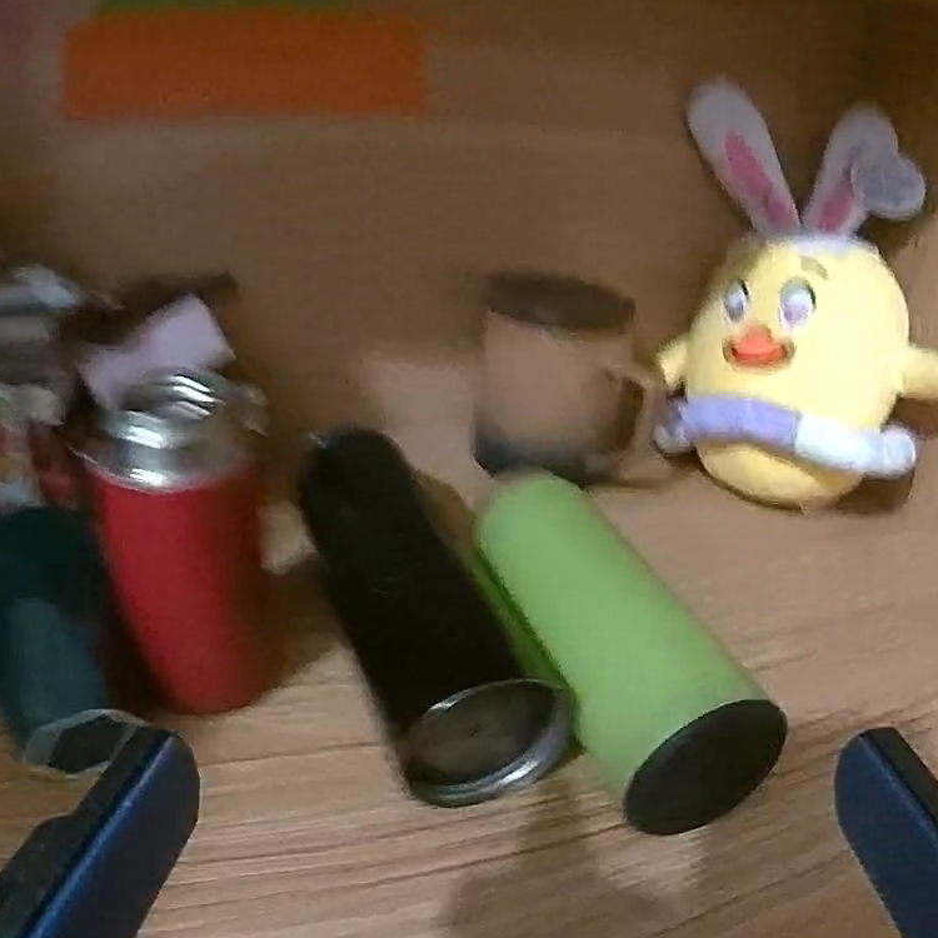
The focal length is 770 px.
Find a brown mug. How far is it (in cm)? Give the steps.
Pixel: (548, 384)
Opposite edges: (475, 369), (648, 386)
Apparent size = sqrt((648 - 475)^2 + (386 - 369)^2) = 174 px
Physical size: about 10.3 cm
Distance from the camera = focal length * physical size / apparent size = 770 * 10.3 / 174 = 45.6 cm
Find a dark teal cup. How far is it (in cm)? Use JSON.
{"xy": [35, 640], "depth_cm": 22.9}
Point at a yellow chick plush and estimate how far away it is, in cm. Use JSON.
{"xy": [804, 392], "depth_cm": 42.3}
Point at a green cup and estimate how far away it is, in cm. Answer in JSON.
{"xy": [617, 652], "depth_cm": 26.8}
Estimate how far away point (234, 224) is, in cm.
39.8
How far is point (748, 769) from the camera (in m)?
0.26
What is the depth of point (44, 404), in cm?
30.6
